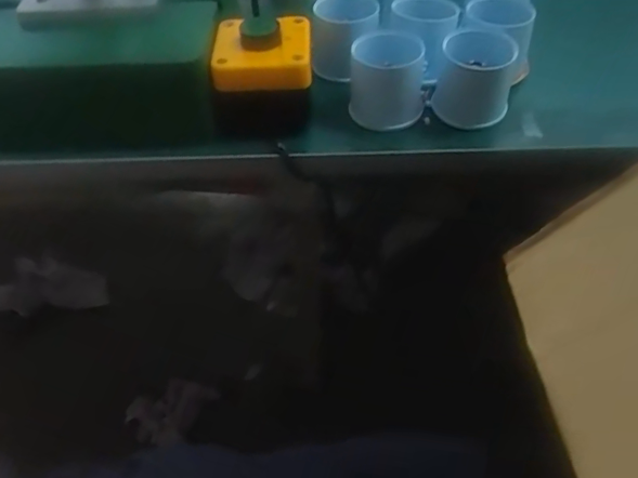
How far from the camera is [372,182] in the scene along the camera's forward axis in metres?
0.476

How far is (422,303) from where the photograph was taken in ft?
4.137

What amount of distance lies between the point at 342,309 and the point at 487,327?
0.992 feet

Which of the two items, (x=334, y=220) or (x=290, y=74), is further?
(x=334, y=220)

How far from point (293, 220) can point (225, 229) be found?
18.7 centimetres

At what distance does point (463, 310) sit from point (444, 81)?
32.31 inches

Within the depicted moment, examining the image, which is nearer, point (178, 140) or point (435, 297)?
point (178, 140)

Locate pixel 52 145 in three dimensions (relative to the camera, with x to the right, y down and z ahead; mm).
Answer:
(-189, -66, 441)

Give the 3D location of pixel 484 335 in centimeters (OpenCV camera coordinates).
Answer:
(31.3, 18.3, 117.7)

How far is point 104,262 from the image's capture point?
1.606 m

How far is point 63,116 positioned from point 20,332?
3.177 ft

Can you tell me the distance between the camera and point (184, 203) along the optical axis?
4.904ft

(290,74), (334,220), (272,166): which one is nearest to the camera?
(290,74)

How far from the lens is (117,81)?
0.417 meters

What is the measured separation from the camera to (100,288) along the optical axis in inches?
50.29

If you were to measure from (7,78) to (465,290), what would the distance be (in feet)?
3.190

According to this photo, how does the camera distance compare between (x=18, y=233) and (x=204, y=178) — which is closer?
(x=204, y=178)

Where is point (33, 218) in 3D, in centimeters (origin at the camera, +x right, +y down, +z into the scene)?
(-74.5, -5.2, 162.5)

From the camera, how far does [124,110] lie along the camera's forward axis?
1.398ft

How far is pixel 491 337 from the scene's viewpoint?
3.845 ft

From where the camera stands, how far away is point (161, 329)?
4.015ft

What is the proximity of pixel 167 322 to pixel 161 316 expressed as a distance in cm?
2.0

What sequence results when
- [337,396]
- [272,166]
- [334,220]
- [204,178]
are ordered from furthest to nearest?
[334,220] > [337,396] > [204,178] > [272,166]
